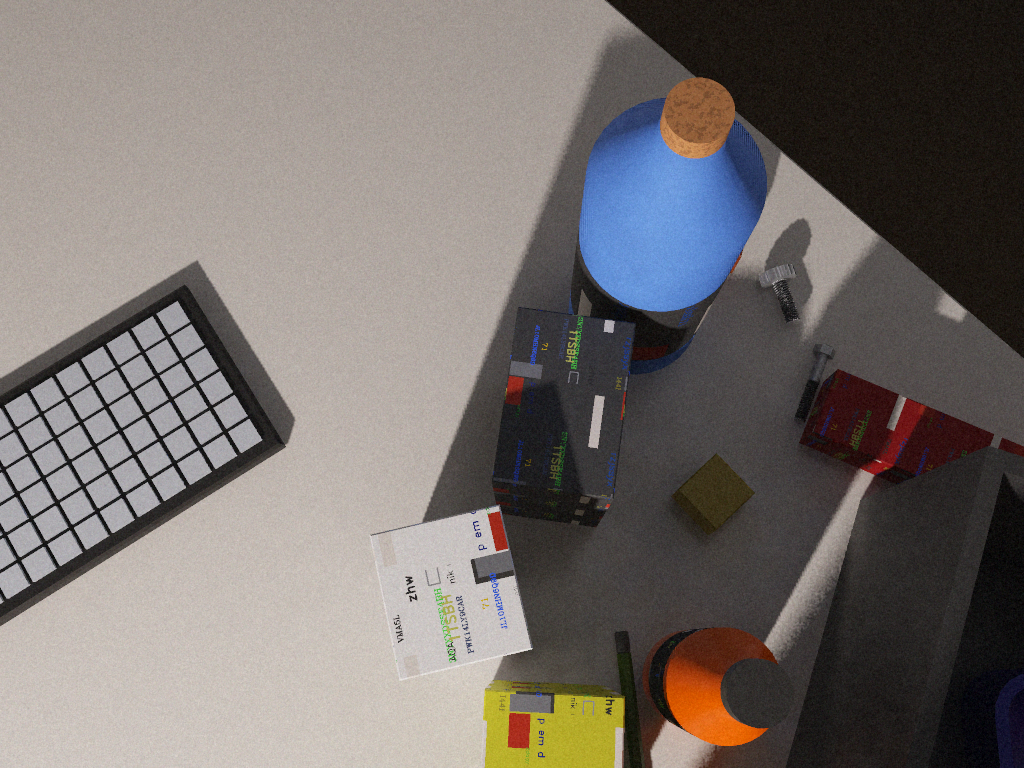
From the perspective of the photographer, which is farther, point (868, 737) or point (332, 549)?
point (332, 549)

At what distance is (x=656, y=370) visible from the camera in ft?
2.613

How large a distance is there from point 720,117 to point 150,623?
49.2 centimetres

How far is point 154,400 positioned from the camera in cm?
77.9

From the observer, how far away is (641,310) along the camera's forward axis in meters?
0.648

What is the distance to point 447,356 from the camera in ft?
2.627

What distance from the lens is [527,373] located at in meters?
0.638

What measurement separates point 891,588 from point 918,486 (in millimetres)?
58

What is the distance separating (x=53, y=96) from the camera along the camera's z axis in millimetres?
844

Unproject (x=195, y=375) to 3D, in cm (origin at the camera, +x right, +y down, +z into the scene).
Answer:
(-20.8, -0.6, 78.2)

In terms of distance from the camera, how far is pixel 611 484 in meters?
0.625

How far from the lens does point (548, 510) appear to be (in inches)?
28.28

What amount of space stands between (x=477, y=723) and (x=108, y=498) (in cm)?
27.6

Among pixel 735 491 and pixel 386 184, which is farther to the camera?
pixel 386 184

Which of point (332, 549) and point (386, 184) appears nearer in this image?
point (332, 549)

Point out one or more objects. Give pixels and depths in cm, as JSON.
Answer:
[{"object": "bolt", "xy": [814, 379], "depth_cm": 78.4}, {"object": "box", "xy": [450, 592], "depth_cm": 57.8}]

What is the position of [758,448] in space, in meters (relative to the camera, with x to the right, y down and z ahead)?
(0.162, 0.042, 0.785)

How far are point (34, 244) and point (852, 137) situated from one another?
976mm
